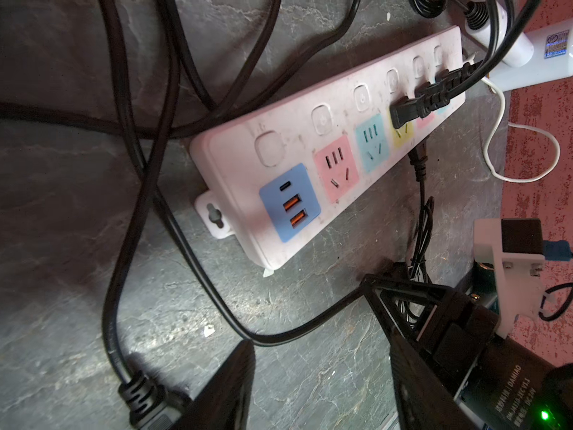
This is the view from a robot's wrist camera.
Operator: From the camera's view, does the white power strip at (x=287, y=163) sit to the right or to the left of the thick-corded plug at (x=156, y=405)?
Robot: right
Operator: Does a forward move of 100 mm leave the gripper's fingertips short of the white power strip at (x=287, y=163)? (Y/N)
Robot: N
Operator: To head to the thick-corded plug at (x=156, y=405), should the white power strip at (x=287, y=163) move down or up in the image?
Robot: down
